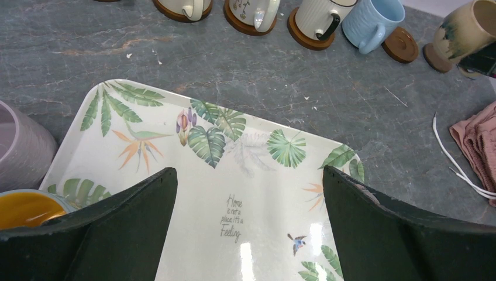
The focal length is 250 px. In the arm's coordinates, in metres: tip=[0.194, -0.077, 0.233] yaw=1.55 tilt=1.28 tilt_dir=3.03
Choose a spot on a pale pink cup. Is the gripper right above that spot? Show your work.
Pale pink cup: pixel (28, 146)
Going straight down, the gripper lands at: (203, 213)
Offset right in the picture ≈ -0.191 m
Offset up in the picture ≈ 0.055 m
Picture right, in the arm's axes = (cos(yaw), sin(yaw)) = (cos(1.55), sin(1.55)) = (0.021, 1.000)
Picture up, in the arm's axes = (-sin(yaw), cos(yaw)) = (-1.000, 0.021)
Move = offset right × picture right + offset up × picture up = -0.191 × (0.021, 1.000) + 0.055 × (-1.000, 0.021) = (-0.059, -0.190) m
Goal = tip + move = (0.194, -0.077) + (-0.059, -0.190) = (0.135, -0.267) m
Distance to move = √((-0.059)² + (-0.190)²) = 0.199 m
Lined up (within 0.02 m)? 0.199 ≥ 0.02, so no
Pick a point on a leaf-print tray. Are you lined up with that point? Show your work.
Leaf-print tray: pixel (250, 233)
Going straight down, the gripper lands at: (203, 213)
Offset right in the picture ≈ 0.068 m
Offset up in the picture ≈ -0.026 m
Picture right, in the arm's axes = (cos(yaw), sin(yaw)) = (cos(1.55), sin(1.55)) = (0.021, 1.000)
Picture up, in the arm's axes = (-sin(yaw), cos(yaw)) = (-1.000, 0.021)
Move = offset right × picture right + offset up × picture up = 0.068 × (0.021, 1.000) + (-0.026) × (-1.000, 0.021) = (0.027, 0.067) m
Goal = tip + move = (0.194, -0.077) + (0.027, 0.067) = (0.221, -0.010) m
Distance to move = √(0.027² + 0.067²) = 0.072 m
Lined up (within 0.02 m)? 0.072 ≥ 0.02, so no
